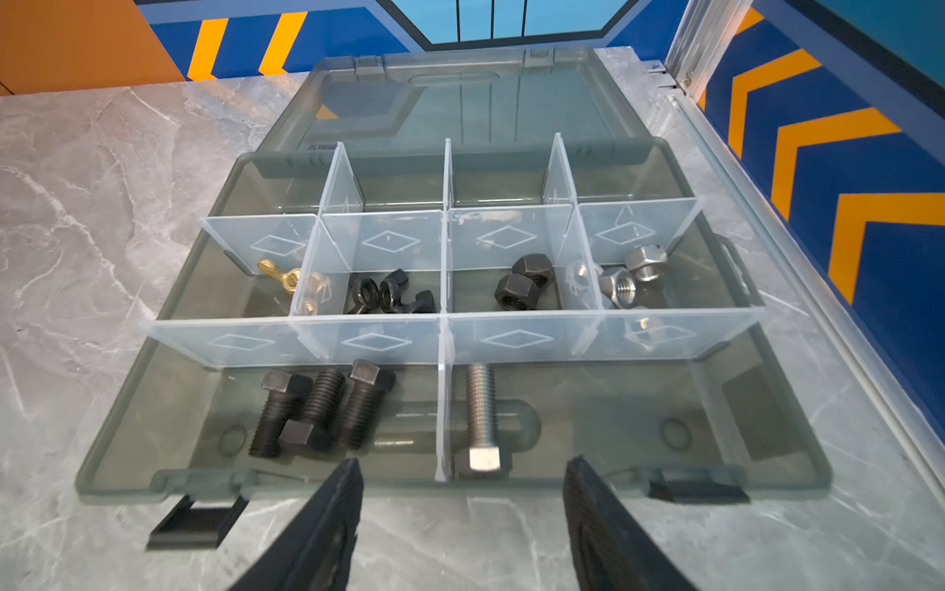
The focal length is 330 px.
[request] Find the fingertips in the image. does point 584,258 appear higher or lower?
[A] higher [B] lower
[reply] [A] higher
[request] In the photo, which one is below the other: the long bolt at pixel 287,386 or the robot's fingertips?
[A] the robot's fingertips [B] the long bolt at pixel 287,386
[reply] [A] the robot's fingertips
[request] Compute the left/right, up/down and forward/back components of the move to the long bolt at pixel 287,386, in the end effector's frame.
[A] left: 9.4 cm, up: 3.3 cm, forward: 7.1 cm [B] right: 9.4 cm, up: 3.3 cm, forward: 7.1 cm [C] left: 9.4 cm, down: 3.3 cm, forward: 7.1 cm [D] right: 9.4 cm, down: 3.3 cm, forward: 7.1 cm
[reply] [C] left: 9.4 cm, down: 3.3 cm, forward: 7.1 cm
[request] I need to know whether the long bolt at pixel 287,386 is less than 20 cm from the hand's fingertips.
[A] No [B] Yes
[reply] [B] Yes
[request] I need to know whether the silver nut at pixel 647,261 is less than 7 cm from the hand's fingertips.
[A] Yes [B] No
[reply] [B] No
